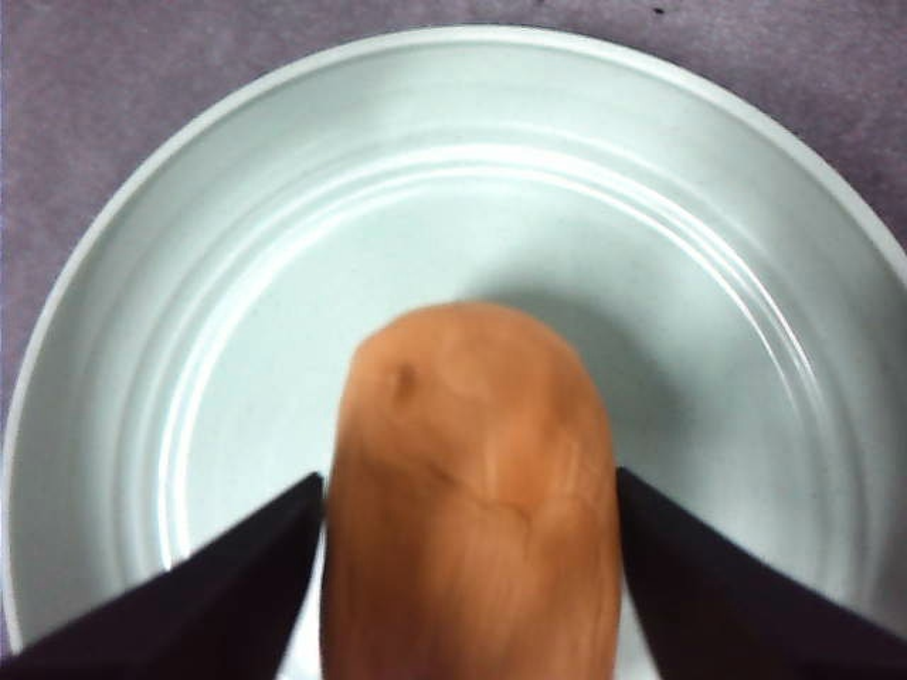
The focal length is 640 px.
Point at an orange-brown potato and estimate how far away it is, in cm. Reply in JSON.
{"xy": [474, 565], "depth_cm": 8.5}
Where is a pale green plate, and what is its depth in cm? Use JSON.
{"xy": [559, 176], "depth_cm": 13.9}
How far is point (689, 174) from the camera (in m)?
0.128
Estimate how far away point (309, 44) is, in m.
0.166
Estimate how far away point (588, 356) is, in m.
0.140
